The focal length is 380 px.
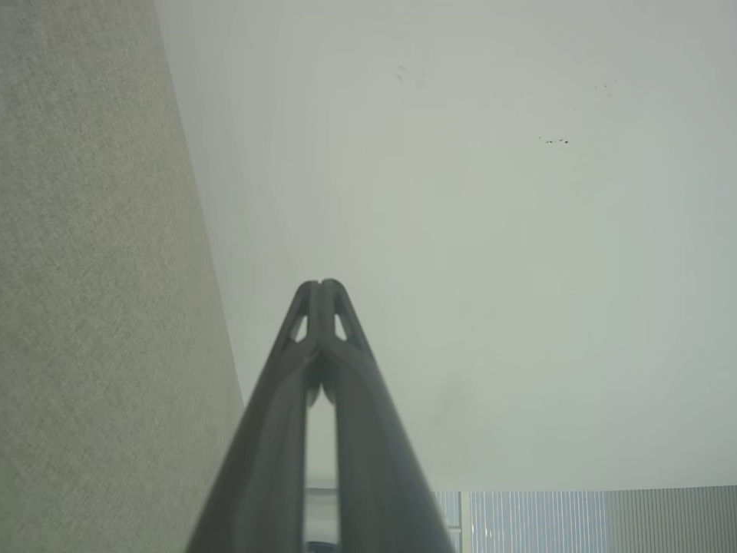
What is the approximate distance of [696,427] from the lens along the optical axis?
965 millimetres

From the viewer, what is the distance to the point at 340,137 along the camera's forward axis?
1.838 feet

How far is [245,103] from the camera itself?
1.703 feet

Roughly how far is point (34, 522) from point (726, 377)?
3.893ft

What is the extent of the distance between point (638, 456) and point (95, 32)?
133.5cm

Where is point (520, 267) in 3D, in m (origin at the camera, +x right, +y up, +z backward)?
(0.281, 0.017, -0.726)

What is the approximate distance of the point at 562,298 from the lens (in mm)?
770

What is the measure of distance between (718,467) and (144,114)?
58.30 inches

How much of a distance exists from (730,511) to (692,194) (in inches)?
41.64

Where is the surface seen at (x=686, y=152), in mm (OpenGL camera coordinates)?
(504, 197, -609)

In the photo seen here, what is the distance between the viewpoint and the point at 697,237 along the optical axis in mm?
698

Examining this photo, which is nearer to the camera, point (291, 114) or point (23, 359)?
point (23, 359)

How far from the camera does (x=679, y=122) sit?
0.587 meters

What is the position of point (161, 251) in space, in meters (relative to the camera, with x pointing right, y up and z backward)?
(-0.158, 0.019, -0.270)

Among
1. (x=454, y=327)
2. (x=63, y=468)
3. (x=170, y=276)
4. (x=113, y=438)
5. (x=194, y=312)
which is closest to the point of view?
(x=63, y=468)

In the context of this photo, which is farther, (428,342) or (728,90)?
(428,342)

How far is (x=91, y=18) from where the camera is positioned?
18.4cm

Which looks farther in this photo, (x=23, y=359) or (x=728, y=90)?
(x=728, y=90)

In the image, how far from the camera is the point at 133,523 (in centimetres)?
23.8

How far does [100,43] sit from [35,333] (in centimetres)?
16.6

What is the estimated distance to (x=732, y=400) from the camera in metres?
0.900

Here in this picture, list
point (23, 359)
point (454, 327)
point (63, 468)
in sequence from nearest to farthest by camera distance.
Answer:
point (23, 359) → point (63, 468) → point (454, 327)

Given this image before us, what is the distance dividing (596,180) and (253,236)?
1.928ft
